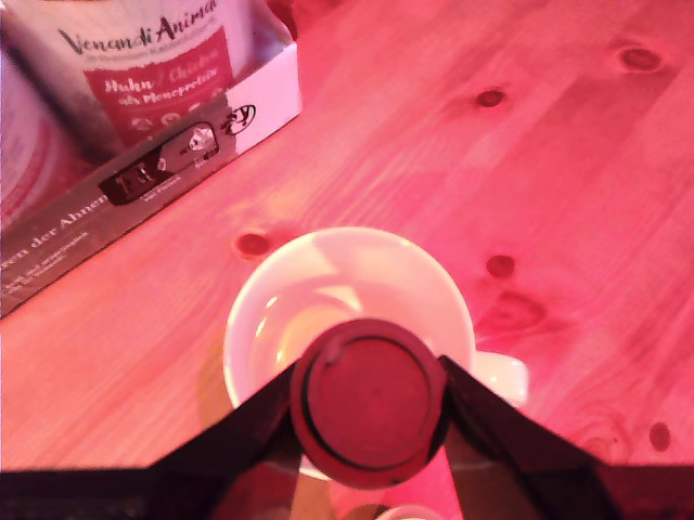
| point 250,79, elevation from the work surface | 5.3cm. |
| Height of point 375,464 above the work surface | 13.1cm. |
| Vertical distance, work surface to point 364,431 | 13.0cm. |
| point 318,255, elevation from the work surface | 7.0cm. |
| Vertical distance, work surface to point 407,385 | 12.8cm. |
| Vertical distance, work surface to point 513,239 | 0.0cm. |
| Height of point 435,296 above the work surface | 7.1cm. |
